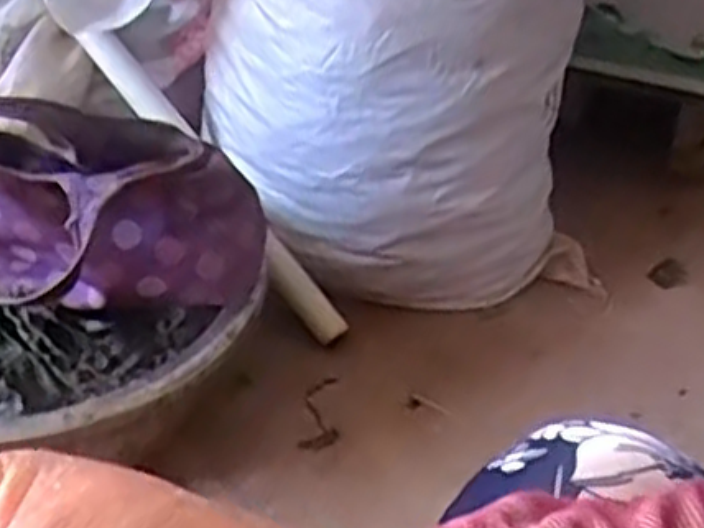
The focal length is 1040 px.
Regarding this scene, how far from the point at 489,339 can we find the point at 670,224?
468 millimetres

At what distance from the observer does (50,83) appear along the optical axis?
106.5cm

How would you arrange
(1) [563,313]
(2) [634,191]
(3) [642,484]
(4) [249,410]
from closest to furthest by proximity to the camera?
(3) [642,484] → (4) [249,410] → (1) [563,313] → (2) [634,191]

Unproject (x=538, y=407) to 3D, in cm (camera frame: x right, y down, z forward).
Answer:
(18.3, 14.0, 102.8)

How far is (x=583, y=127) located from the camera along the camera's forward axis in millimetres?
1364

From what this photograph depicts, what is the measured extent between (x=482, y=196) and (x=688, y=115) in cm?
41.2

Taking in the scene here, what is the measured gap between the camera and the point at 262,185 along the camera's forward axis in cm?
104.9

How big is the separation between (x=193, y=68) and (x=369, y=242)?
0.986 ft

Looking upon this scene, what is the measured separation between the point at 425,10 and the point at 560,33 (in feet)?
0.633

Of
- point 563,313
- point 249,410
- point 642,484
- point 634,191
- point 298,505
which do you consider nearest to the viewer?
point 642,484

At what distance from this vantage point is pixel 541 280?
1167 mm

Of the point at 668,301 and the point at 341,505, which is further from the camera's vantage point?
the point at 668,301

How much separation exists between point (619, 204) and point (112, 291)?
0.804m

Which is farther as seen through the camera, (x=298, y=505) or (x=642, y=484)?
(x=298, y=505)

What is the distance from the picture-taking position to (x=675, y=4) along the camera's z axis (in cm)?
120.7

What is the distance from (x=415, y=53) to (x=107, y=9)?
313 mm

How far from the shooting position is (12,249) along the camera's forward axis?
837mm

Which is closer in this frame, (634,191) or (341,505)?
(341,505)

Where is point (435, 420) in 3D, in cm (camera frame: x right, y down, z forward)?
(7.9, 14.8, 99.2)

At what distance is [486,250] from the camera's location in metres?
1.076

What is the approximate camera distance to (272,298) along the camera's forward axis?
3.510ft

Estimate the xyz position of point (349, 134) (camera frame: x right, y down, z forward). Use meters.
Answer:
(-0.002, -0.118, 0.943)

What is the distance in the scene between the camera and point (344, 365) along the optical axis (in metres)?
1.019
